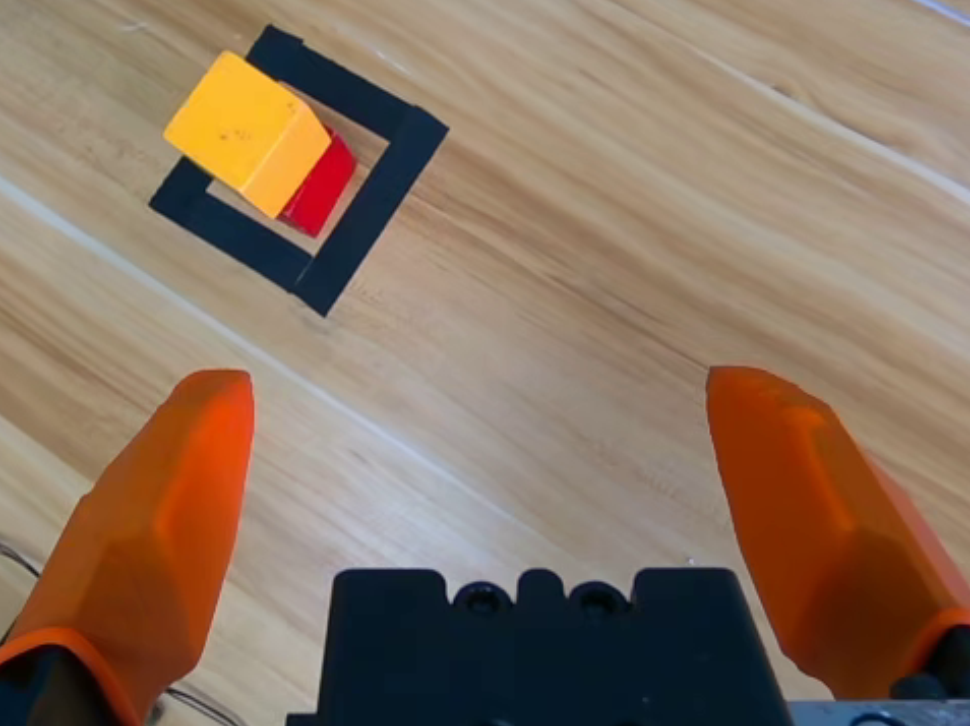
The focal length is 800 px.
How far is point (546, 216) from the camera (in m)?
0.350
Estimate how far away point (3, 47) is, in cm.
38.7
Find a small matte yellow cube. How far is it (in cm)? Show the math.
Position in the image: (243, 127)
Endpoints: (193, 90), (306, 174)
Apparent span = sqrt((306 - 193)**2 + (174 - 90)**2) = 141 px
Physical span ~ 5.0 cm
Distance from the camera = focal length * physical span / apparent span = 800 * 5.0 / 141 = 28.4 cm
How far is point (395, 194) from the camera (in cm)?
35.8
